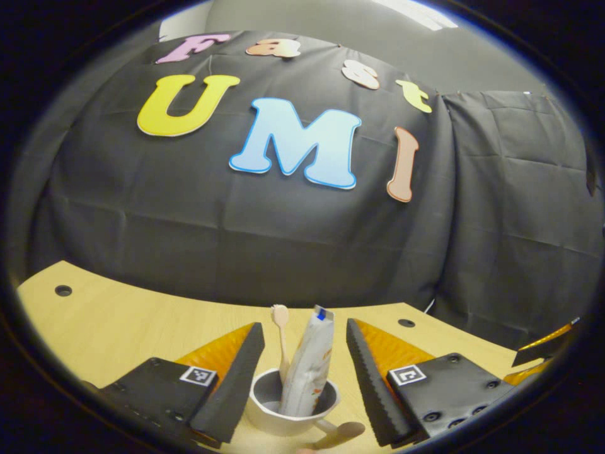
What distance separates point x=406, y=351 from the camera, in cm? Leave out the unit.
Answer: 7.2
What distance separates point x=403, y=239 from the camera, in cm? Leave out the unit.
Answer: 79.7
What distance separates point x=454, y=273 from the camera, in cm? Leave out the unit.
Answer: 82.7
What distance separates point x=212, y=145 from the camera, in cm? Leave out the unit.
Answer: 58.8
